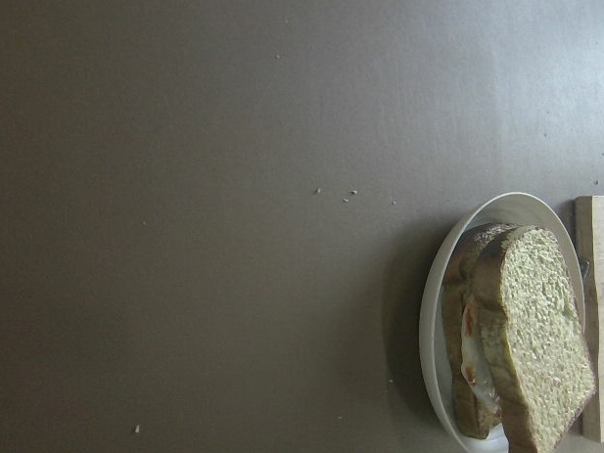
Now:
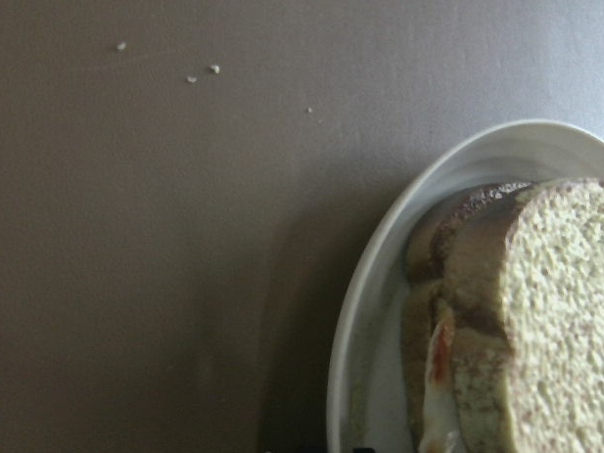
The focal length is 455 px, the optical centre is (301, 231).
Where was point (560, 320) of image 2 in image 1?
[523, 300]
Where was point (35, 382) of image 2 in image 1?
[301, 360]
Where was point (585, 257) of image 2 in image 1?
[532, 268]
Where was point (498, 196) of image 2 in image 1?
[489, 237]
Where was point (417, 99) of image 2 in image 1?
[438, 180]
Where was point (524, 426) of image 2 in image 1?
[513, 349]
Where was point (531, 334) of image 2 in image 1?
[513, 309]
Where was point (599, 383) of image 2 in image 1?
[540, 326]
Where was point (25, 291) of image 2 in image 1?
[293, 318]
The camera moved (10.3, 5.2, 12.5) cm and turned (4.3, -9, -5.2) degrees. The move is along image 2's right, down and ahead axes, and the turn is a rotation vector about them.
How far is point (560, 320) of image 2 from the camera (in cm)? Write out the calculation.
Same point in image 1: (523, 300)
Lens distortion: small
Without the rotation = (523, 300) rotated by (-4.3, 9, 5.2) degrees = (615, 370)
Shift in x = 615 - 560 = 55 px
Pixels from centre = 615 - 301 = 314 px
Depth = (focal length * move right - pixels from centre * move ahead) / shift = (455 * 10.3 - 314 * 12.5) / 55 = (4686.5 - 3925) / 55 = 761.5 / 55 = 13.8 cm
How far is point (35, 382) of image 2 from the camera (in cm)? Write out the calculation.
Same point in image 1: (301, 360)
Lens distortion: small
Without the rotation = (301, 360) rotated by (-4.3, 9, 5.2) degrees = (360, 402)
Shift in x = 360 - 35 = 325 px
Pixels from centre = 360 - 301 = 59 px
Depth = (focal length * move right - pixels from centre * move ahead) / shift = (455 * 10.3 - 59 * 12.5) / 325 = (4686.5 - 737.5) / 325 = 3949 / 325 = 12.2 cm
